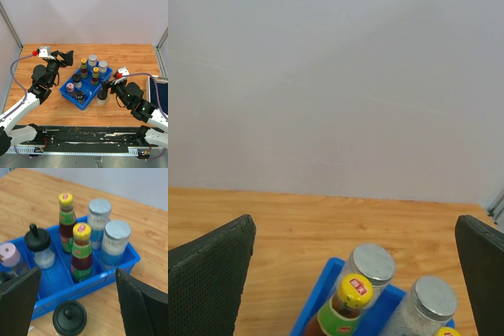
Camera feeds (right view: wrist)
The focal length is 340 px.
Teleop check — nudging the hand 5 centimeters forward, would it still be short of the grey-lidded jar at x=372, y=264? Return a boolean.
True
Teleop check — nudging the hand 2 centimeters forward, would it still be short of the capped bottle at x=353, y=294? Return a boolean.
True
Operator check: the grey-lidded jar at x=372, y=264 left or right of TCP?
right
